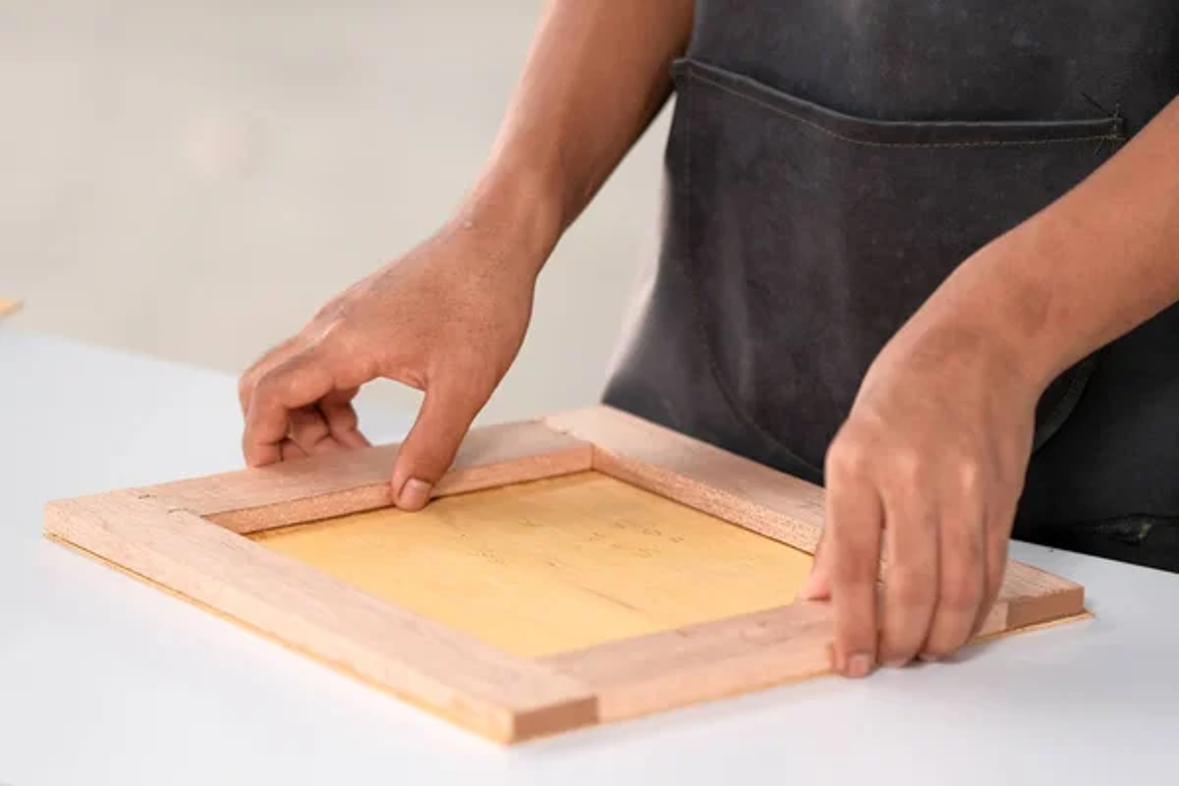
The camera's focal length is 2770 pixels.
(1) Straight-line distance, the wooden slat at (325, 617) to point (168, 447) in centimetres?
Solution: 34
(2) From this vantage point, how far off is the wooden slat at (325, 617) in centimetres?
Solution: 119
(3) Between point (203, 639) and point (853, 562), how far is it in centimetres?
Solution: 28
